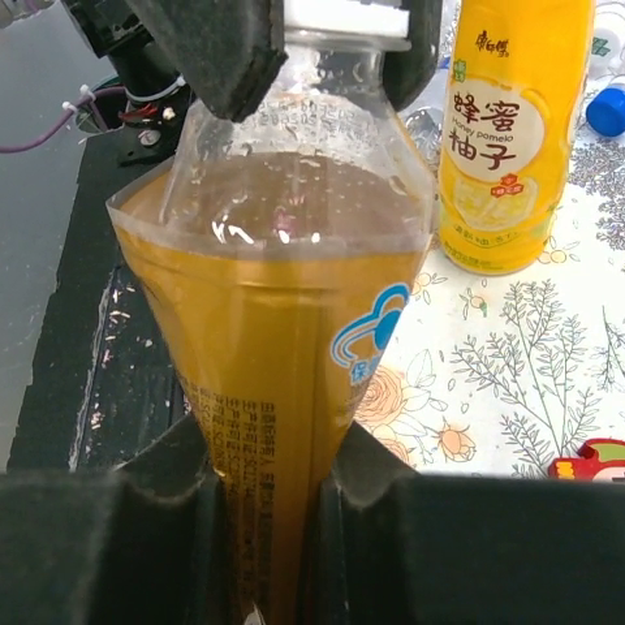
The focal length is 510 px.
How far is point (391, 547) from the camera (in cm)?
3.8
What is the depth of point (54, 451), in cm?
34.6
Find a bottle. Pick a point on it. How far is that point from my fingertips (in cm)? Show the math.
Where the fingertips would meet: pixel (274, 384), depth ≈ 14.9 cm
Bottle: pixel (520, 59), depth ≈ 20.2 cm
Ahead = object depth - fingertip depth = 20.2 - 14.9 = 5.3 cm
Right of the fingertips ≈ 9.8 cm
Down from the fingertips ≈ -12.3 cm
Distance = sqrt(ahead^2 + right^2 + down^2) = sqrt(5.3^2 + 9.8^2 + (-12.3)^2) = 16.6 cm
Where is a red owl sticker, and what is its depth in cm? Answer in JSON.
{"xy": [607, 461], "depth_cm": 24.0}
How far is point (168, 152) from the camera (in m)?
0.462
